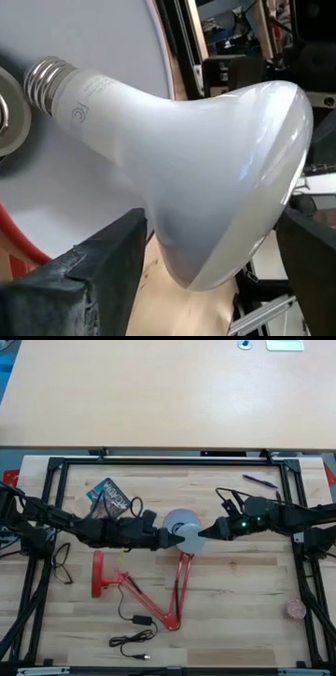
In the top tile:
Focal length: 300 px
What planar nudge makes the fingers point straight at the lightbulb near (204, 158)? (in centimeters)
Move 0.5 centimetres to the left and 2.6 centimetres up.
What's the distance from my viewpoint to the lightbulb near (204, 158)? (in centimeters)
The lightbulb near (204, 158) sits about 9.6 centimetres away.
